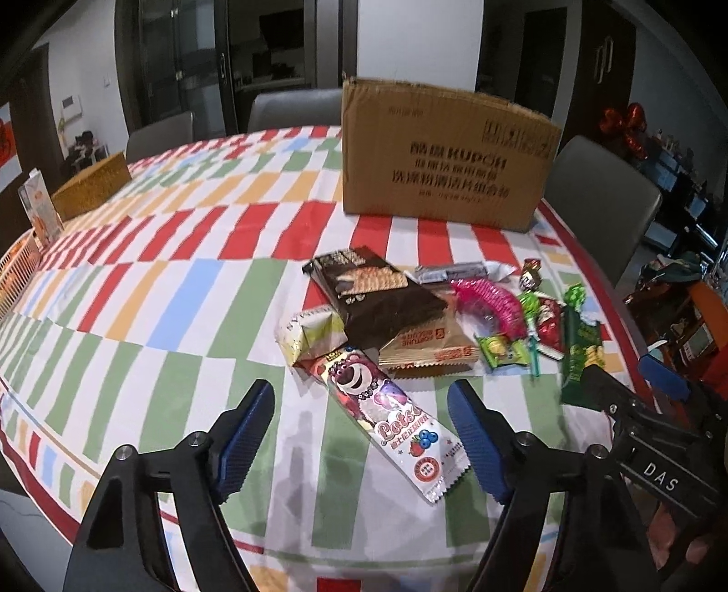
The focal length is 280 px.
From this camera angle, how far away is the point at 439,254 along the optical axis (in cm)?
26.6

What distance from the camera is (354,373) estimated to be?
171 millimetres

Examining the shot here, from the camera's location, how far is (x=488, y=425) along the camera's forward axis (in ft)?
0.26

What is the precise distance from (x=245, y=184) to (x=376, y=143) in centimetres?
24.1

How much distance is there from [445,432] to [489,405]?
4.5cm

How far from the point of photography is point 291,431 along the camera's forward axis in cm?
15.4

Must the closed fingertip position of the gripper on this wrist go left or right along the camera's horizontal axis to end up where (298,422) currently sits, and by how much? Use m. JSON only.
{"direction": "left", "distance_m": 0.038}

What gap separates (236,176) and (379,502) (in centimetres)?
48.2

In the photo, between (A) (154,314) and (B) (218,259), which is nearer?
(A) (154,314)

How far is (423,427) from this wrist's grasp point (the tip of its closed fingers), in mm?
49

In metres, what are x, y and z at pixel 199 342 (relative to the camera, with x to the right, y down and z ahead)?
(-0.127, 0.025, 0.193)

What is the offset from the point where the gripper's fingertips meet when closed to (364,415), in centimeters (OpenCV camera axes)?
(0.2, 2.5, 2.0)

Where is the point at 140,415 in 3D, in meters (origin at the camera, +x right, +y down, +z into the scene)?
(-0.162, 0.078, 0.148)

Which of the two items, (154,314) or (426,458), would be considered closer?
(426,458)

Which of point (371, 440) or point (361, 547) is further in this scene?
point (371, 440)

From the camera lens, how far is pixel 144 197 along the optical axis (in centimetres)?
39.1

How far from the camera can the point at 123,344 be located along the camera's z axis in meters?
0.19

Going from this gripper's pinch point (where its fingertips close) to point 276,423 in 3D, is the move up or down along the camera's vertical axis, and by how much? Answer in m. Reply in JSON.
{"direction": "down", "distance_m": 0.035}

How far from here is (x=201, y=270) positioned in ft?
0.81

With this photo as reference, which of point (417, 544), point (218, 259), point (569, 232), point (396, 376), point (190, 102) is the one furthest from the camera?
point (190, 102)

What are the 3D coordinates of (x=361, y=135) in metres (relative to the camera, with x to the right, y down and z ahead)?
(0.001, -0.167, 0.232)

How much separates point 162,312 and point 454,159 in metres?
0.32

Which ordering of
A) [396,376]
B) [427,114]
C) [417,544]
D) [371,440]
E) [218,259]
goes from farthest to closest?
[218,259] → [427,114] → [396,376] → [371,440] → [417,544]

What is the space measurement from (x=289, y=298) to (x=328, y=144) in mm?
437

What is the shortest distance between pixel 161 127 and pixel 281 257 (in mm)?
909

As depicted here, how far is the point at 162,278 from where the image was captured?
0.24 metres

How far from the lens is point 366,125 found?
8.77 inches
